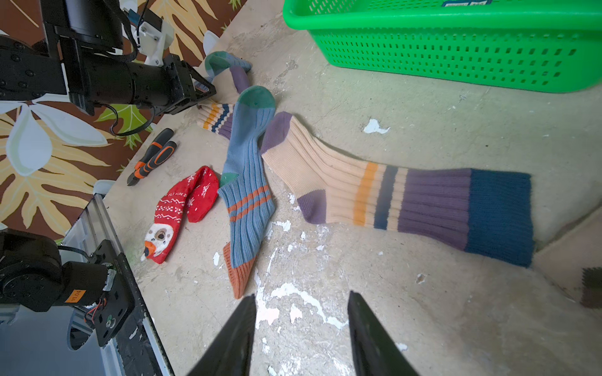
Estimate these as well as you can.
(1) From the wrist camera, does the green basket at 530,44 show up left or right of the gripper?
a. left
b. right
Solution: b. right
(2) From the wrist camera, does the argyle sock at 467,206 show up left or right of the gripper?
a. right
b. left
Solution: a. right
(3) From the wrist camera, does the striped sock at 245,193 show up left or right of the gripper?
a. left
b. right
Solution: a. left
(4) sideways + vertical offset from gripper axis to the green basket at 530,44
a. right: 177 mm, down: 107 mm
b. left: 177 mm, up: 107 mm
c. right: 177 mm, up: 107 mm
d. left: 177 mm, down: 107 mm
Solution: c. right: 177 mm, up: 107 mm
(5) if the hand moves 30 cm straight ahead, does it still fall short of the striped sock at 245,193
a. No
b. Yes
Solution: a. No
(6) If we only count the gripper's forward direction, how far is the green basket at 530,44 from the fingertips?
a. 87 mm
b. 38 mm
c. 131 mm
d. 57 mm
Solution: c. 131 mm
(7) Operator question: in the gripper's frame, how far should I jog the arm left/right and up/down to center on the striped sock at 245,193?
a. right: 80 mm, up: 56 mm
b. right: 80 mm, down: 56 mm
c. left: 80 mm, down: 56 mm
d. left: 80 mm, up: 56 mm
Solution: c. left: 80 mm, down: 56 mm
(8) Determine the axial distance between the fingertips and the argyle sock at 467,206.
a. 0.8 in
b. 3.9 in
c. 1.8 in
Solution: b. 3.9 in
